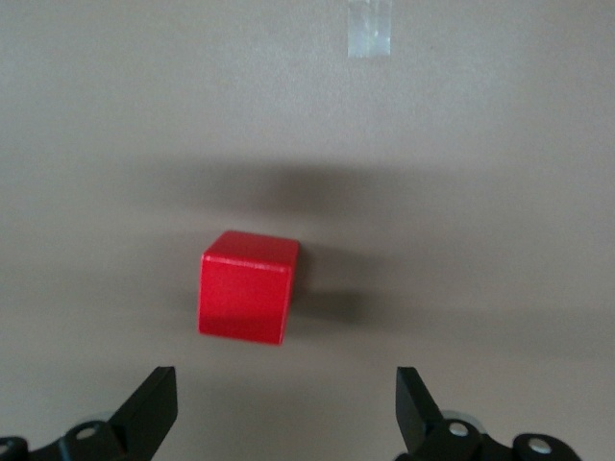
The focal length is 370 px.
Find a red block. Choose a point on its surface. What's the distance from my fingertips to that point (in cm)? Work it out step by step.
Where the fingertips would meet: at (287, 375), depth ≈ 16.4 cm
Red block: at (246, 268), depth ≈ 20.0 cm
Ahead = object depth - fingertip depth = 20.0 - 16.4 = 3.6 cm
Right of the fingertips ≈ -2.4 cm
Down from the fingertips ≈ -4.4 cm
Distance = sqrt(ahead^2 + right^2 + down^2) = sqrt(3.6^2 + (-2.4)^2 + (-4.4)^2) = 6.2 cm
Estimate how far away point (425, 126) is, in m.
0.220
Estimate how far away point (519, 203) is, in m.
0.232
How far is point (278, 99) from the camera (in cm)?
21.8
